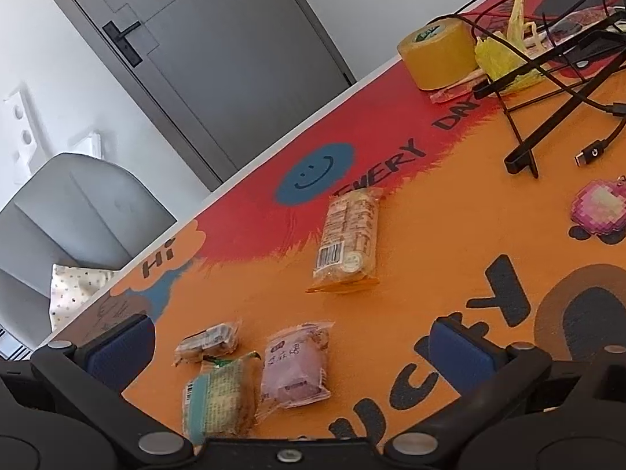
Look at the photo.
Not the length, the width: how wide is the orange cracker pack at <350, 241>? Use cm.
4.0 cm, roughly.

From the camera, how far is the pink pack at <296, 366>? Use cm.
Around 23.2 cm.

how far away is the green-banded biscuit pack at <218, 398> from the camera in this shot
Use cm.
Approximately 25.4 cm.

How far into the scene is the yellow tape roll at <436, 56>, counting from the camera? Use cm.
About 39.7 cm.

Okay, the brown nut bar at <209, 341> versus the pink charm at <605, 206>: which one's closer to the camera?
the pink charm

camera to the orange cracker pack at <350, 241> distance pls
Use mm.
Looks like 292 mm.

